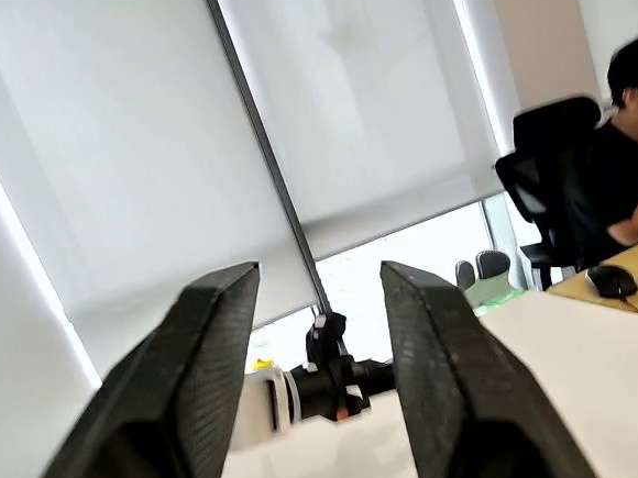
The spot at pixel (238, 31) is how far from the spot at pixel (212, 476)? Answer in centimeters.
164.2 centimeters
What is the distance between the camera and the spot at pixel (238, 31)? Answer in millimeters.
1405 millimeters
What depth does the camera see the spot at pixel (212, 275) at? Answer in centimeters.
8.1 centimeters
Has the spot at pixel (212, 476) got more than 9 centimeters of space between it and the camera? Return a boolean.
false
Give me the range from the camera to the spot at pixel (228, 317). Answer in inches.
2.8 inches
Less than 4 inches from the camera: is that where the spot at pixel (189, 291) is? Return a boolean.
true
